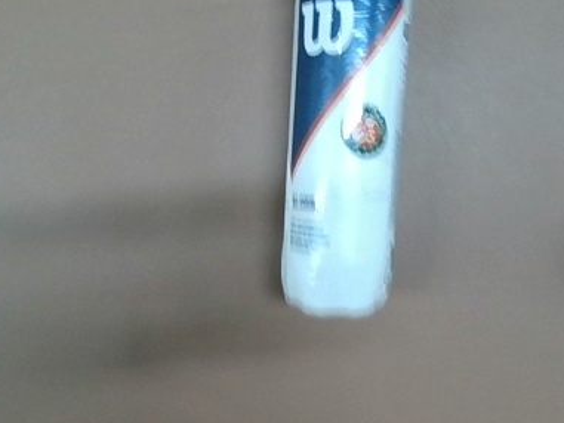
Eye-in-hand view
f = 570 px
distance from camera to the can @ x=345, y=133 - 34.9 cm.
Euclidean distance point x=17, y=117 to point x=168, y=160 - 10.8 cm.
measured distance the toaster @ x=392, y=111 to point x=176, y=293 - No toaster visible.
